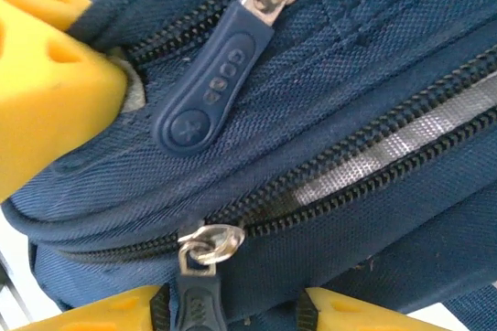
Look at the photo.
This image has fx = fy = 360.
To aim the arm at the backpack at x=377, y=66, jog it 28 millimetres to the right and 60 millimetres up.
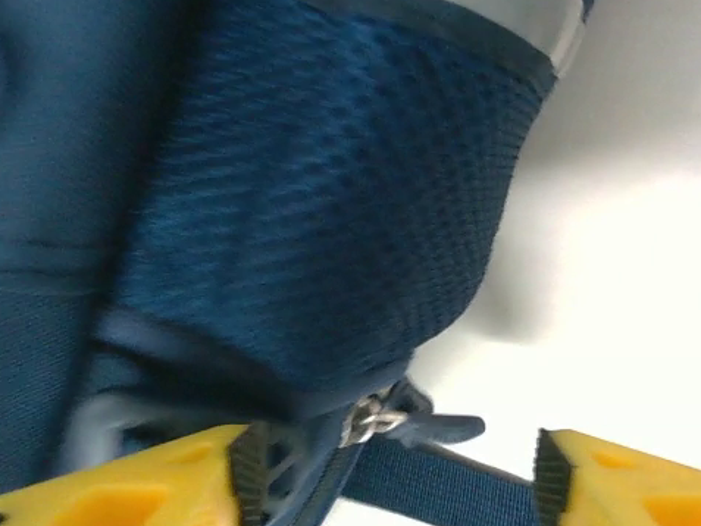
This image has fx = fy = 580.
To aim the arm at the strap at x=440, y=485, jog it 14 millimetres to the right and 88 millimetres down.
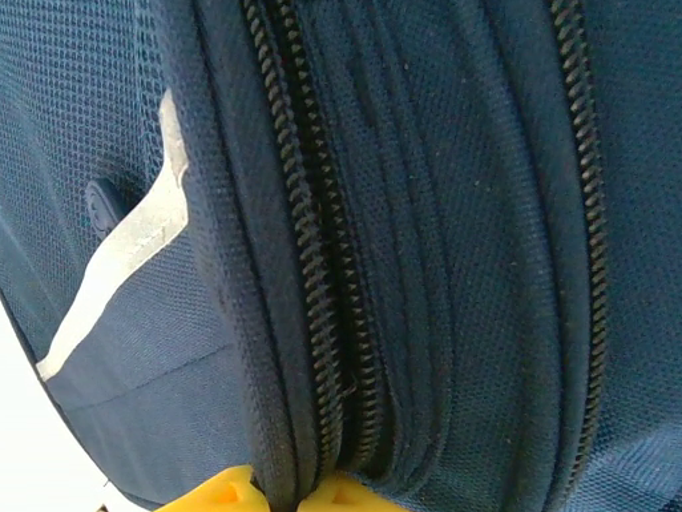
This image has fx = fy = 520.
To aim the arm at the backpack at x=430, y=230, jog it 23 millimetres to the right and 46 millimetres up.
